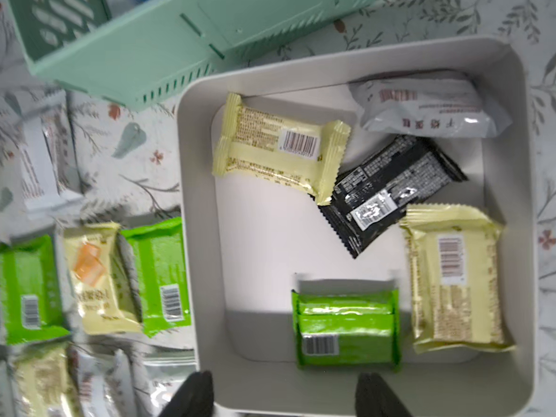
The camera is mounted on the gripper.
Depth to the spot at pixel 230,350, please. A rough figure will do.
24 cm
Report the depth value at the spot at pixel 21,346. A rough figure will do.
29 cm
For the spot at pixel 546,413 and the spot at pixel 218,18, whose distance to the camera is larger?
The spot at pixel 546,413
What's nearer the camera in this picture, the spot at pixel 472,68 or the spot at pixel 145,345?
The spot at pixel 472,68
Give me the depth of the spot at pixel 339,76. A rough figure will do.
20 cm
What is the Euclidean distance between the spot at pixel 218,18 and the spot at pixel 472,68? A rough figure will do.
15 cm
